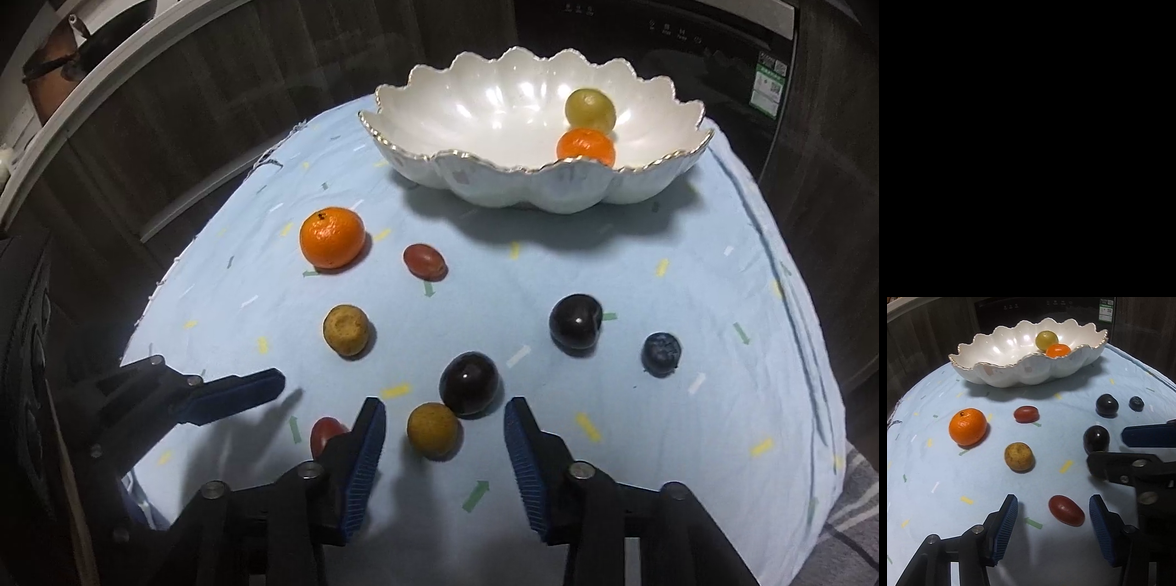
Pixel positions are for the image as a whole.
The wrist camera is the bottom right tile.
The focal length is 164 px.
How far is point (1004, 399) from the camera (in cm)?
21.9
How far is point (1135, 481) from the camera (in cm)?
6.5
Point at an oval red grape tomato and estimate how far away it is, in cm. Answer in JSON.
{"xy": [1066, 510], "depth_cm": 11.6}
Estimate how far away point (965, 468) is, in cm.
15.6
